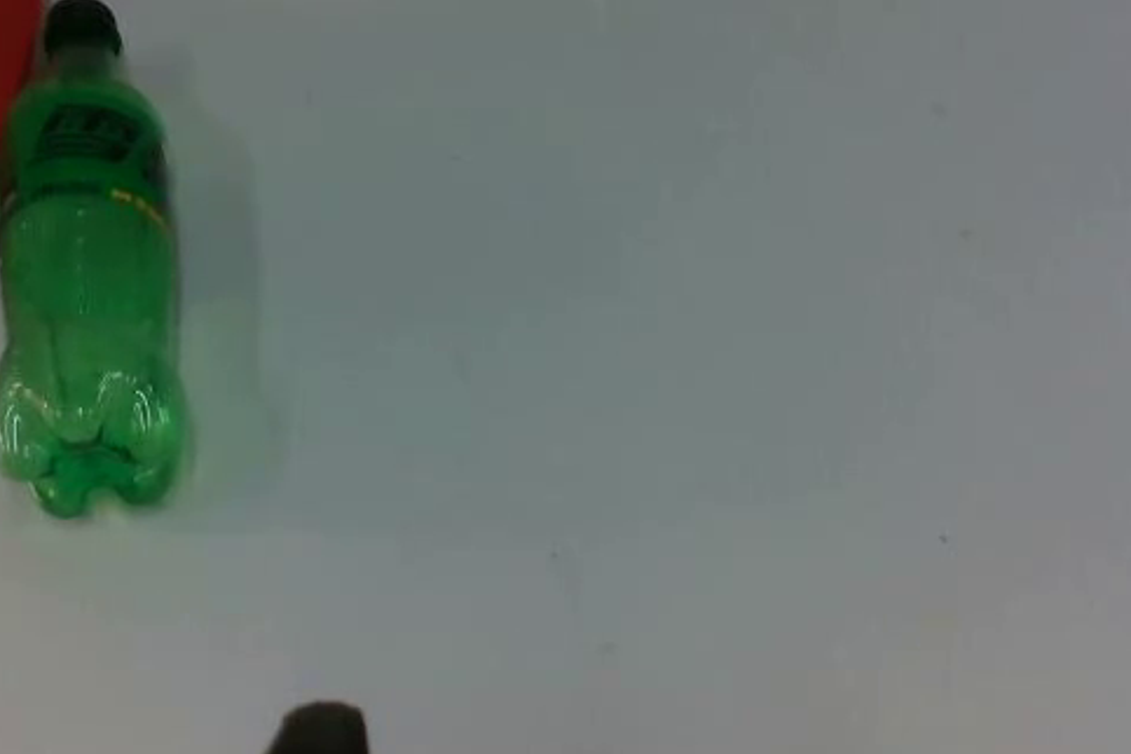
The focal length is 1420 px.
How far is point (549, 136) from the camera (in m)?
0.59
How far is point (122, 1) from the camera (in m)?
0.66
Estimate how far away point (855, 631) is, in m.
0.44
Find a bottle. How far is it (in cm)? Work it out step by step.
Location: (87, 394)
Endpoints: (1, 262), (177, 250)
Size in the image = √((177 − 1)² + (262 − 250)²) = 176 px
Physical size ≈ 5.9 cm
Distance = focal length × physical size / size in the image = 1420 × 5.9 / 176 = 47.6 cm
